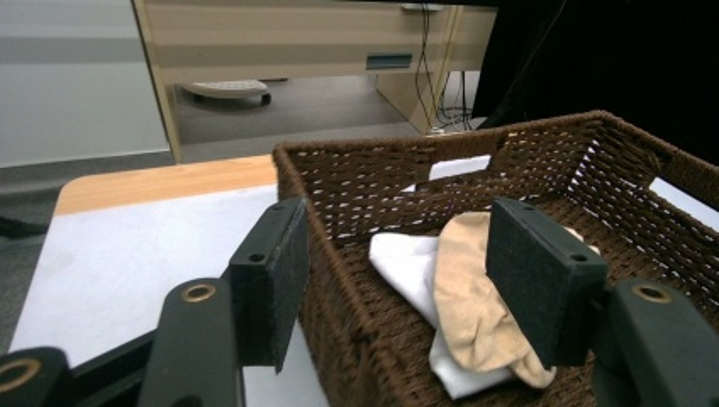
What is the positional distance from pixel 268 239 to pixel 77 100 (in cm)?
150.6

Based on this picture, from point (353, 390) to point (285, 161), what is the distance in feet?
0.508

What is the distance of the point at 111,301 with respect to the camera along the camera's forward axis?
0.302 m

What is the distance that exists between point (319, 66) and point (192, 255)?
4.257ft

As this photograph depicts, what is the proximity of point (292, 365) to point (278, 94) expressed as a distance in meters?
2.023

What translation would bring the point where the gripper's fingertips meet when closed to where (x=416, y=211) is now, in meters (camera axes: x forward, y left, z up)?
(0.266, -0.048, 0.000)

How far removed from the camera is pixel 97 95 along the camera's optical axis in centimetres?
122.9

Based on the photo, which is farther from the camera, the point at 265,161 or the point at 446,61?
the point at 446,61

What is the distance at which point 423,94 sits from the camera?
1.801 m

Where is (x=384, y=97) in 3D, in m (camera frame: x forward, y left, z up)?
(2.218, -0.145, 0.640)

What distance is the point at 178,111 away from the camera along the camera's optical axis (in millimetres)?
1834

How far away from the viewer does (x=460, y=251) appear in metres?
0.323

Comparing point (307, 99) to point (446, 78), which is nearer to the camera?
point (446, 78)

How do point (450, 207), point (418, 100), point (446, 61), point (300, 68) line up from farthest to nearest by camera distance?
point (418, 100) → point (446, 61) → point (300, 68) → point (450, 207)

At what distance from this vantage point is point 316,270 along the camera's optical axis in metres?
0.224

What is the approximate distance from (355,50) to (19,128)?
1.205 meters

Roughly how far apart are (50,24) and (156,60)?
28.1cm

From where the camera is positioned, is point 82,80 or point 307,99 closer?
point 82,80

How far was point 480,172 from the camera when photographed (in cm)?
38.8

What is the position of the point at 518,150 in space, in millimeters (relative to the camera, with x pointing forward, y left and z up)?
(394, -170, 58)

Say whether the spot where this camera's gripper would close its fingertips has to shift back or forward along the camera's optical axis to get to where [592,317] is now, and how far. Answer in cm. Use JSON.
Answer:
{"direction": "back", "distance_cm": 4.4}

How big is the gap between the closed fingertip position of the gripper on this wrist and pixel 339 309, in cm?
9.5

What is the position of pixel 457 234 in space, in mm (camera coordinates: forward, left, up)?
(363, -96, -31)

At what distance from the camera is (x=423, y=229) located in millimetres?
400

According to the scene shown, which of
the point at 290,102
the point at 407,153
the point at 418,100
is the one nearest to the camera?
the point at 407,153

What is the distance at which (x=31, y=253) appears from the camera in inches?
42.26

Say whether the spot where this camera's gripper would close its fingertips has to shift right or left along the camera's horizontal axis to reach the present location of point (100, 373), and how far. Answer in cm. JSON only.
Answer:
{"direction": "left", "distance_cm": 5.0}
